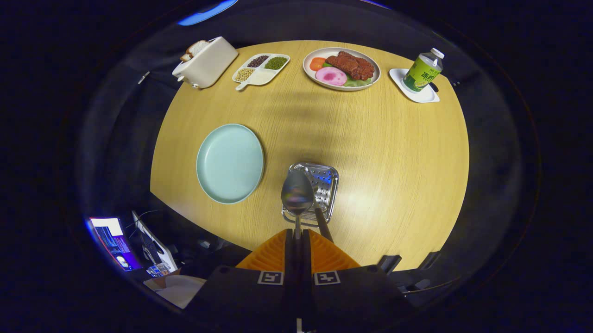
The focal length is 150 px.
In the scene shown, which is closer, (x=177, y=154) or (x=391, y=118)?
(x=391, y=118)

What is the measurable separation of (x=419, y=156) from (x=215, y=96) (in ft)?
2.015

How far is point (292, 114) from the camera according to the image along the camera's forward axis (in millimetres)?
329

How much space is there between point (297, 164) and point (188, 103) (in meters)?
0.518

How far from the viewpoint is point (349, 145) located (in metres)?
0.305

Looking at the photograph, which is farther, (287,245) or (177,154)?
(177,154)

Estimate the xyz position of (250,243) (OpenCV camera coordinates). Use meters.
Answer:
(-0.129, 0.211, 0.342)

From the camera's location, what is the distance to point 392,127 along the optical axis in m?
0.287

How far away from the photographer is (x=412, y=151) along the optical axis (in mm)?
277

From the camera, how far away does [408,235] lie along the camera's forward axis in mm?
271

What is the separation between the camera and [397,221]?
280 mm

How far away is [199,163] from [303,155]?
28.2 centimetres

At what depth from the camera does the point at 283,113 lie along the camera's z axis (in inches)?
13.12

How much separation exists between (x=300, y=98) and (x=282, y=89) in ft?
0.214

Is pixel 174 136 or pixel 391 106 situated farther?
pixel 174 136

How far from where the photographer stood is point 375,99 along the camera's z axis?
0.294 meters

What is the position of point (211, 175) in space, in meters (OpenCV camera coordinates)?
(-0.234, 0.010, 0.356)
